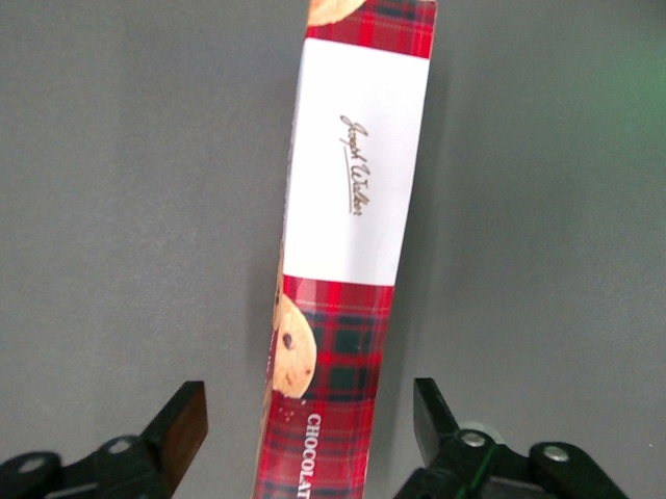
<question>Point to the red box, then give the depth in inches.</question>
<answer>(x=348, y=251), 5 inches</answer>
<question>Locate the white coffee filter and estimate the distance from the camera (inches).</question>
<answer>no white coffee filter visible</answer>
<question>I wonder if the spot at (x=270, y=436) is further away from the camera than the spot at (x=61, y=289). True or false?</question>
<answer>false</answer>
